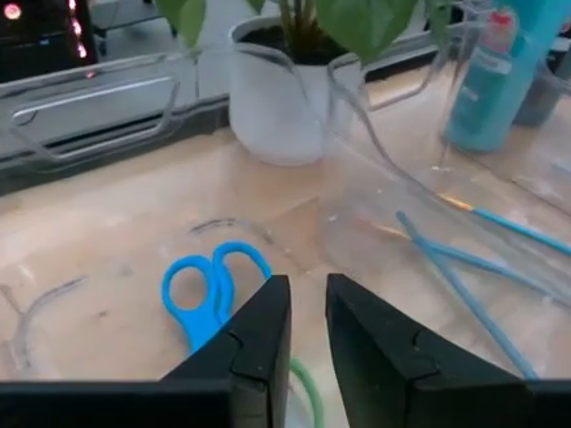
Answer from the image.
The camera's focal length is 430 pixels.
Q1. What's the forward offset of the blue scissors from the fingertips along the tool axis?
[1] 77 millimeters
[2] 143 millimeters
[3] 264 millimeters
[4] 42 millimeters
A1. [1] 77 millimeters

Q2. Tell me how far the end effector's fingertips are from the handle at x=160, y=128.
[1] 261 millimeters
[2] 145 millimeters
[3] 81 millimeters
A2. [1] 261 millimeters

Q3. The blue scissors, left of the hand or right of it?
[1] left
[2] right
A3. [1] left

